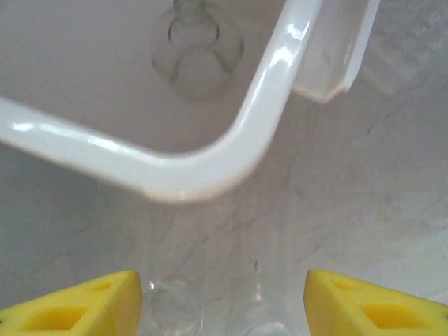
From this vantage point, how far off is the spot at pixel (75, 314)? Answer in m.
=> It's roughly 0.069 m from the lens.
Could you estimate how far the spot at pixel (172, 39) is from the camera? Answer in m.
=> Around 0.305 m.
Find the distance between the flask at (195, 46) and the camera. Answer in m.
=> Close to 0.301 m.
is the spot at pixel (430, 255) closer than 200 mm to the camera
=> No
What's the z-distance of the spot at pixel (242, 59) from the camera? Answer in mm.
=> 300 mm.
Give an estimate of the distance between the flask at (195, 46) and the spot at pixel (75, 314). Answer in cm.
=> About 27.7 cm apart.
